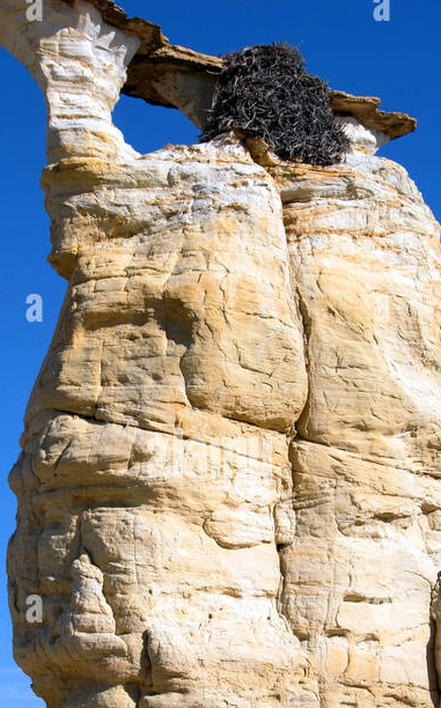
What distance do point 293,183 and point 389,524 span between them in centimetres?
417

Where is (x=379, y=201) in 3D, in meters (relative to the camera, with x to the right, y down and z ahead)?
(1.83, -1.74, 16.05)

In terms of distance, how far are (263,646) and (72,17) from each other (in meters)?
7.56

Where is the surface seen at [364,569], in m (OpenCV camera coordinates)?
(1.49, 2.23, 13.95)

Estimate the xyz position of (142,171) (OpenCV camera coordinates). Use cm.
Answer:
(-84, -195, 1497)

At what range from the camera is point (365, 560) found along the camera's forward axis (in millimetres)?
14007

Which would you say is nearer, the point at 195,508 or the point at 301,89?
the point at 195,508

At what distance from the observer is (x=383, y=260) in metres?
15.7

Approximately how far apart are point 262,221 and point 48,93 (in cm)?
285

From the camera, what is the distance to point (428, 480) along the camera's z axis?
49.1 feet

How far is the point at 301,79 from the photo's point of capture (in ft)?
55.2

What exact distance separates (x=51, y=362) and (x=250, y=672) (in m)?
3.98

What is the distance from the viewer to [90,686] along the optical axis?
1314 cm

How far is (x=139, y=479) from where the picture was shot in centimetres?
1333

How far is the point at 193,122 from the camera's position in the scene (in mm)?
17742

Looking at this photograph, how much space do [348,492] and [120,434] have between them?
255 cm

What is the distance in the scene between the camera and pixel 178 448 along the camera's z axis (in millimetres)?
13621

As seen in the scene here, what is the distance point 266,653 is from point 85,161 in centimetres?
564

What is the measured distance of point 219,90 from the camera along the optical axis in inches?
671

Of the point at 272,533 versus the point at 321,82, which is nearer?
the point at 272,533

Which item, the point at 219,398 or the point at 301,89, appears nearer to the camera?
the point at 219,398
